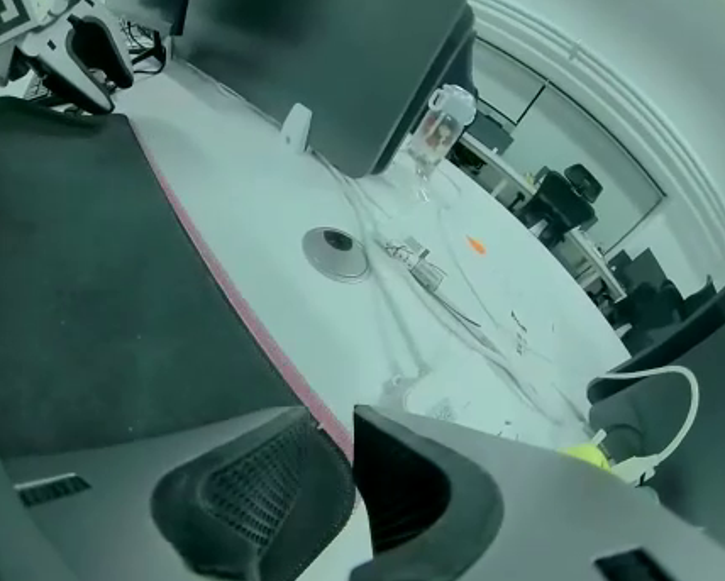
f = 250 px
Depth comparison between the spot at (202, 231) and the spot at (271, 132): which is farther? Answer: the spot at (271, 132)
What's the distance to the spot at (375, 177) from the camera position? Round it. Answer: 36 cm
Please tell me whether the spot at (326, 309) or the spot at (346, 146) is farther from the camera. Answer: the spot at (346, 146)
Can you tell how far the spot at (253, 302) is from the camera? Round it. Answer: 16 cm
